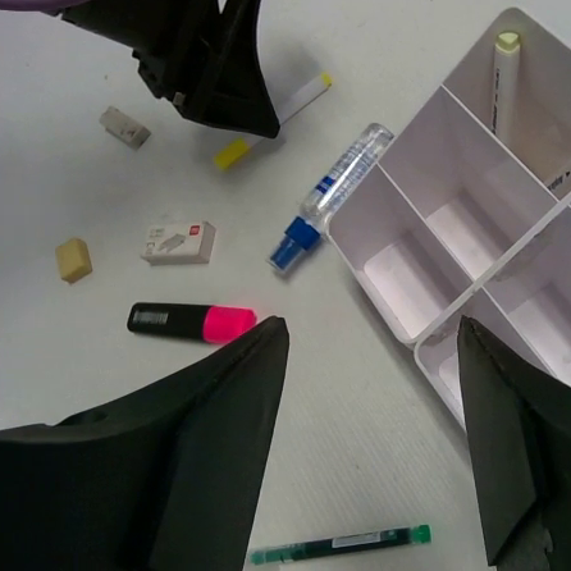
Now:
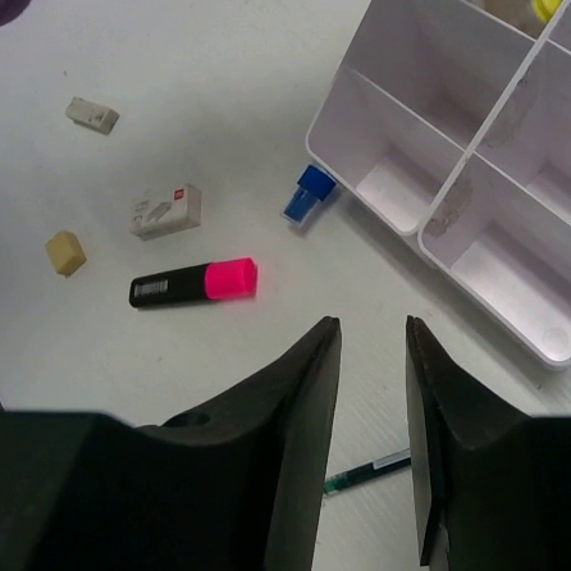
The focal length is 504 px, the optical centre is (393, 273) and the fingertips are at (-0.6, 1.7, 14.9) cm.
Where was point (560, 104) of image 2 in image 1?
[570, 251]
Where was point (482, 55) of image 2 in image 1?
[506, 186]
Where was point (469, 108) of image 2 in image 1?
[485, 209]
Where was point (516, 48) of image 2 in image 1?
[540, 201]
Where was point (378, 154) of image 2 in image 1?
[393, 234]
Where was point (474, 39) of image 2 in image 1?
[502, 172]
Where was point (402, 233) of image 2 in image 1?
[402, 341]
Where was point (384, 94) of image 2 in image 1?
[408, 202]
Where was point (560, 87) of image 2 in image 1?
out of view
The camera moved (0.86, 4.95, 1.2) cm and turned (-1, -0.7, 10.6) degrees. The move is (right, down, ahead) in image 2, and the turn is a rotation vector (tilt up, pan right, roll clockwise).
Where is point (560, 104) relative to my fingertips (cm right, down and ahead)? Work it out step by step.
In image 1: (570, 251)
Lens distortion: small
With the camera's turn undone = (570, 251) rotated by (1, 0.7, -10.6) degrees = (569, 209)
Disparity in y = 209 - 104 = 105 px
Pixels from centre = 209 - 273 = -64 px
Depth = (focal length * move down - pixels from centre * move ahead) / disparity = (504 * 4.95 - (-64) * 1.2) / 105 = (2494.8 - (-76.8)) / 105 = 2571.6 / 105 = 24.5 cm
Right of the camera = (x - centre x) * depth / focal length = (560 - 393) * 24.5 / 504 = 8.1 cm
Down from the camera = (y - centre y) * depth / focal length = (104 - 273) * 24.5 / 504 = -8.2 cm
Offset = (right, down, depth) - fingertips = (8.1, -8.2, 24.5) - (-0.6, 1.7, 14.9) = (8.7, -9.9, 9.6) cm
Between the fingers? no
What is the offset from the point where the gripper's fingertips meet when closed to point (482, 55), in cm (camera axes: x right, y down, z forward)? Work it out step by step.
In image 1: (506, 186)
Lens distortion: small
With the camera's turn undone = (506, 186) rotated by (1, 0.7, -10.6) degrees = (494, 157)
Disparity in y = 157 - 55 = 102 px
Pixels from centre = 157 - 273 = -116 px
Depth = (focal length * move down - pixels from centre * move ahead) / disparity = (504 * 4.95 - (-116) * 1.2) / 102 = (2494.8 - (-139.2)) / 102 = 2634 / 102 = 25.8 cm
Right of the camera = (x - centre x) * depth / focal length = (482 - 393) * 25.8 / 504 = 4.6 cm
Down from the camera = (y - centre y) * depth / focal length = (55 - 273) * 25.8 / 504 = -11.2 cm
Offset = (right, down, depth) - fingertips = (4.6, -11.2, 25.8) - (-0.6, 1.7, 14.9) = (5.2, -12.9, 10.9) cm
Between the fingers? no
